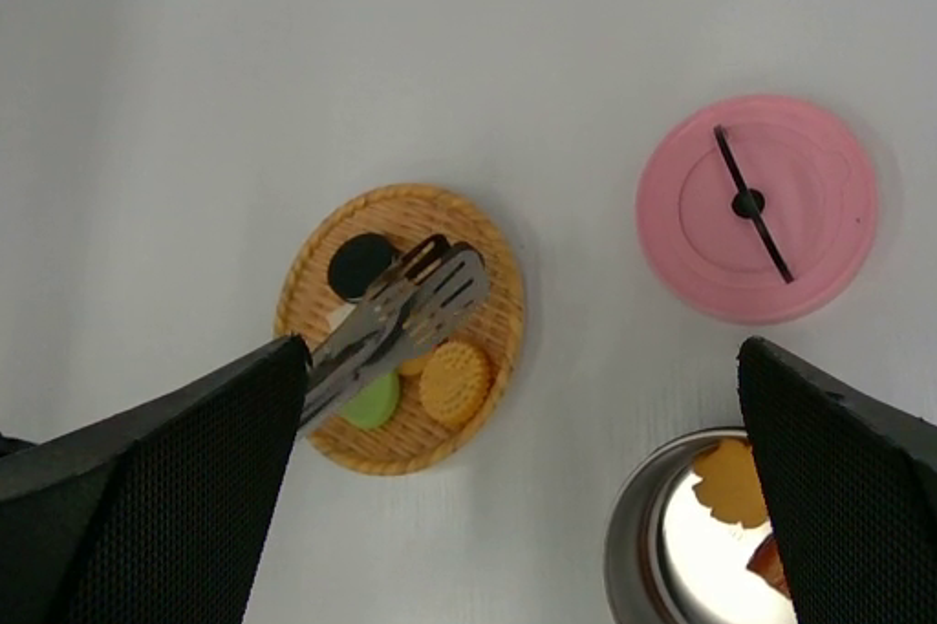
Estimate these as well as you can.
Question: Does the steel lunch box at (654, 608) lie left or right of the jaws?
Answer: right

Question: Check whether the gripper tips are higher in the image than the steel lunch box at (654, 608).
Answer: yes

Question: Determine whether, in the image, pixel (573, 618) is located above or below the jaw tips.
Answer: below

